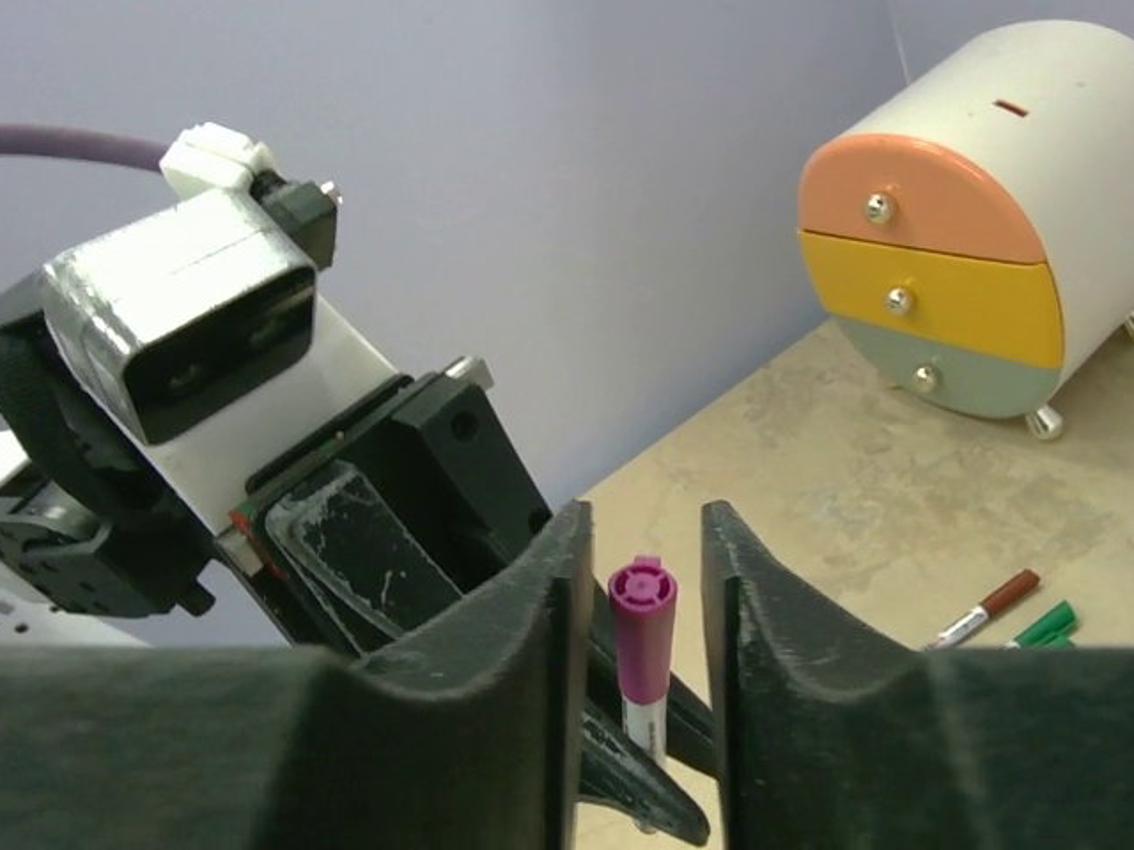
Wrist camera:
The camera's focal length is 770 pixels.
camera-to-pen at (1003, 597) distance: 49.2 cm
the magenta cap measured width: 1.1 cm
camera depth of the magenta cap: 14.0 cm
